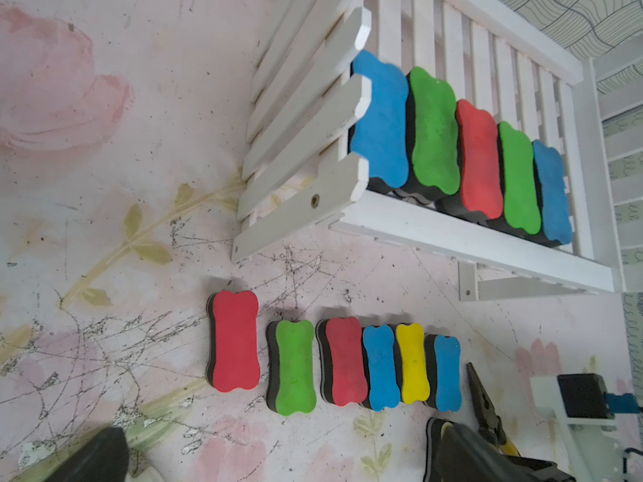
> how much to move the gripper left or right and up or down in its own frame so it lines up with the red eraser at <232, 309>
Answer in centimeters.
left 4.0 centimeters and down 6.2 centimeters
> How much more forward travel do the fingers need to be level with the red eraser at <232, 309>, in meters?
around 0.151 meters
